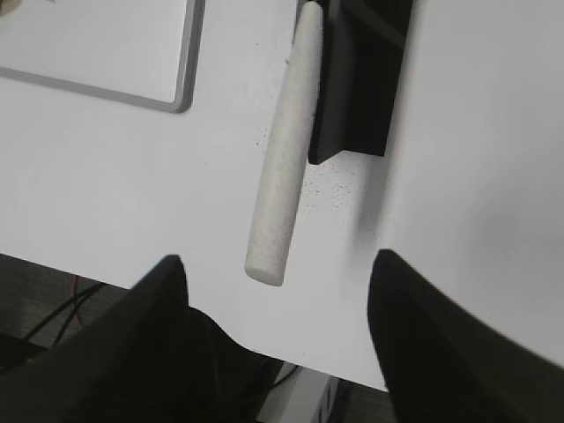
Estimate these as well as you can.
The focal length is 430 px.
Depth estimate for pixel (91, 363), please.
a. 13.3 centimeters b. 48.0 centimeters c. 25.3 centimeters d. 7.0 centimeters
d.
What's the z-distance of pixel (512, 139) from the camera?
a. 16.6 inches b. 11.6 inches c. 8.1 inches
b.
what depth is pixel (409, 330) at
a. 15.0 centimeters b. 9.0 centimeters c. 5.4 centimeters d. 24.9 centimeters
b.
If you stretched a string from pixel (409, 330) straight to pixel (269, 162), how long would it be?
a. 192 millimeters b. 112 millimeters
b.
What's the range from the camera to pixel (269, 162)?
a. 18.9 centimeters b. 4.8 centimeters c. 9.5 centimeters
a.
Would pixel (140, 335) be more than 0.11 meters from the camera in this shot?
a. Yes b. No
b.
